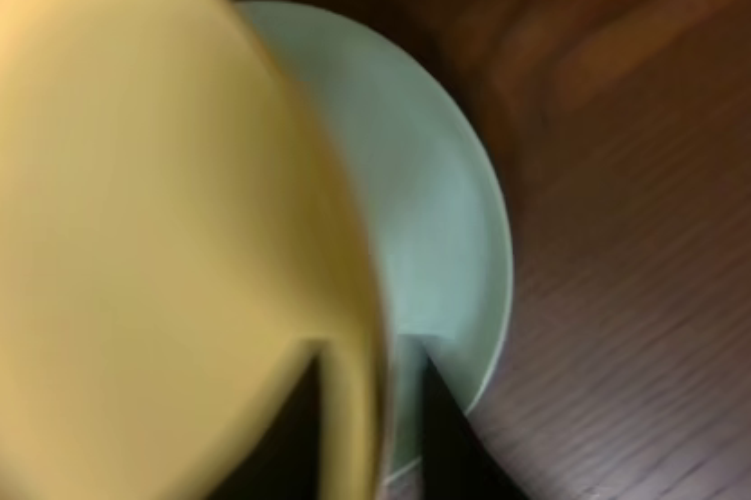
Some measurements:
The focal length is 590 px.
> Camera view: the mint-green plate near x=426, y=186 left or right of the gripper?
Looks like right.
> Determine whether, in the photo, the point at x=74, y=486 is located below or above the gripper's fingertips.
In the photo, the point at x=74, y=486 is below the gripper's fingertips.
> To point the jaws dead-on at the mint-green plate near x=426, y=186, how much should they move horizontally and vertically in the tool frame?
Shift 2.3 cm right and 2.3 cm down.
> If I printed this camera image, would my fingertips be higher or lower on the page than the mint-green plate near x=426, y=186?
In the camera image, the fingertips appear lower than the mint-green plate near x=426, y=186.
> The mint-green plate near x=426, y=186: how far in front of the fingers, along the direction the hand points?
About 12.3 cm, forward only.
